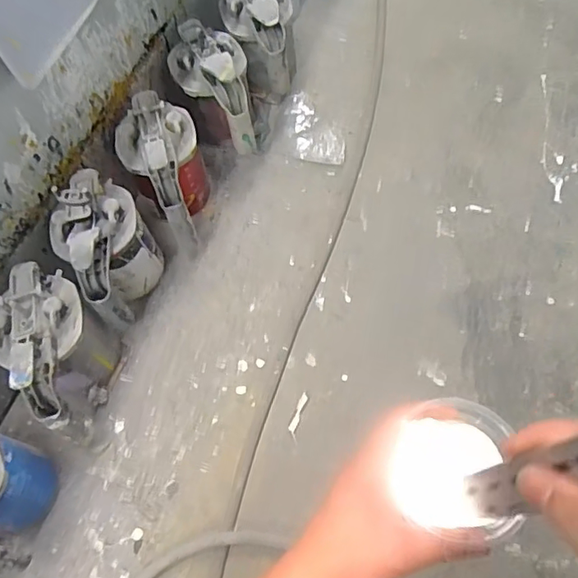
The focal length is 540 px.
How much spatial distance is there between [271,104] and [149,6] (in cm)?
24.6

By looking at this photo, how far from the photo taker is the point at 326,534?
34.8 centimetres

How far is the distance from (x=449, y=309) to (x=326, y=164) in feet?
0.993

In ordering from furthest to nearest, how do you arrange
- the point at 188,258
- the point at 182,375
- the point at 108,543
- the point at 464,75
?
1. the point at 464,75
2. the point at 188,258
3. the point at 182,375
4. the point at 108,543

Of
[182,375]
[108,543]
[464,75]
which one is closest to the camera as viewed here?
[108,543]

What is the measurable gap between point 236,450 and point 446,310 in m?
0.337

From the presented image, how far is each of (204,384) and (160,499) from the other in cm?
15.0

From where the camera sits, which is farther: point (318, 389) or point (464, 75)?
point (464, 75)

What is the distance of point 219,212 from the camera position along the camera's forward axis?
845 mm

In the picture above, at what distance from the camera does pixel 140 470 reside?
679 millimetres

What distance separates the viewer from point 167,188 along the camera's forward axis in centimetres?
70.9

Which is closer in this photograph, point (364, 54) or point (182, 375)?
point (182, 375)

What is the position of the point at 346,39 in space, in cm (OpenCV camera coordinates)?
(10.6, -45.6, 98.7)

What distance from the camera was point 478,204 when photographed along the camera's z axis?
2.650 feet

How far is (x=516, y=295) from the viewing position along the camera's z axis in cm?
74.3

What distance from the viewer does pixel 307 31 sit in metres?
1.008

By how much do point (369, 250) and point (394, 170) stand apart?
151 mm

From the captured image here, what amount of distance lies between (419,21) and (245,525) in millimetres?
894

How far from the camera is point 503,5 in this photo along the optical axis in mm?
1000

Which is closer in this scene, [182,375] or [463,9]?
[182,375]

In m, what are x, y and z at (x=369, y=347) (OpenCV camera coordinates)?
(0.109, 0.079, 0.726)

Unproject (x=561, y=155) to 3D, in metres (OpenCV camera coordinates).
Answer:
(0.423, -0.207, 0.835)

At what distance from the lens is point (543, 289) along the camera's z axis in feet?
2.432
